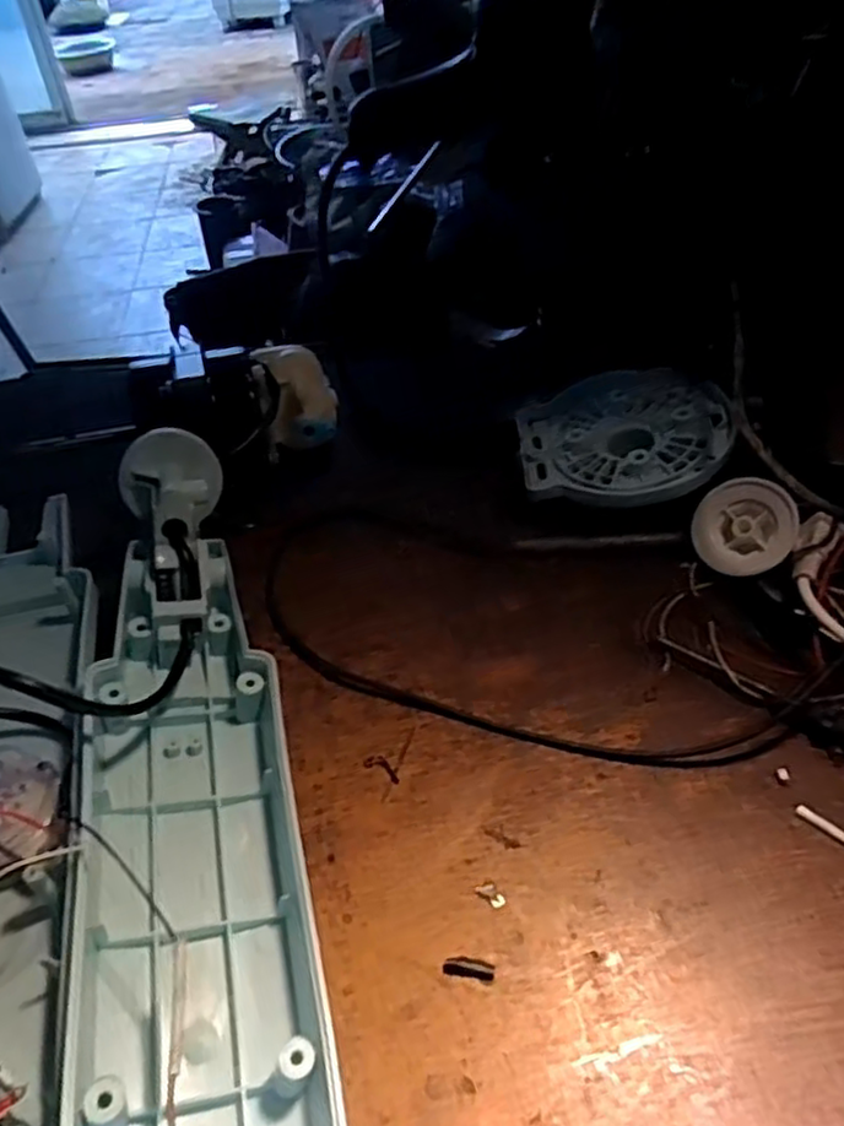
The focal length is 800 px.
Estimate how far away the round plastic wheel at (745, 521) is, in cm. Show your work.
Edges: (690, 527), (800, 527)
True span ≈ 5.8 cm
Apparent span = 800 − 690 = 110 px
Depth = focal length × true span / apparent span = 800 × 5.8 / 110 = 42.2 cm
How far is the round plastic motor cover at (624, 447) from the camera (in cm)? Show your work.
Edges: (519, 453), (735, 429)
True span ≈ 13.0 cm
Apparent span = √((735 − 519)² + (453 − 429)²) = 217 px
Depth = focal length × true span / apparent span = 800 × 13.0 / 217 = 47.9 cm
